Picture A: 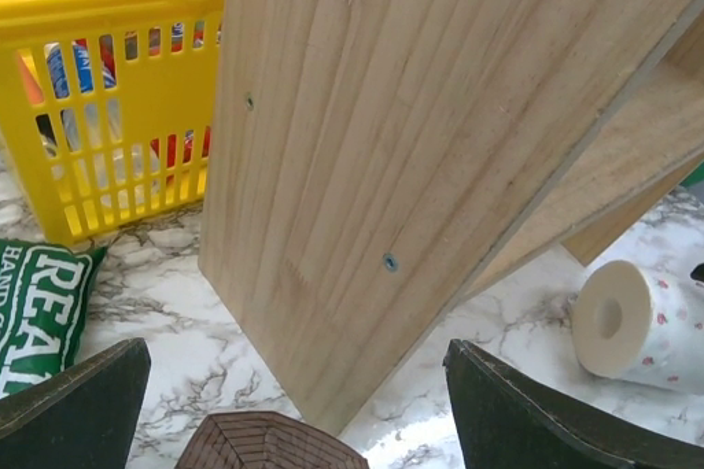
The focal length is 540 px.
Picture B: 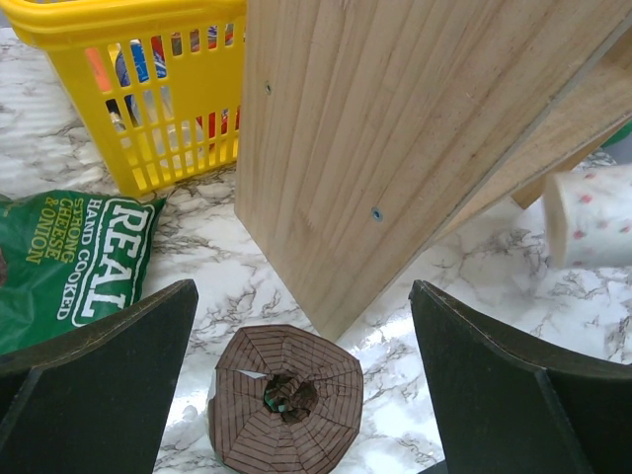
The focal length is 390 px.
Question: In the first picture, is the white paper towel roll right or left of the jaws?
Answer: right

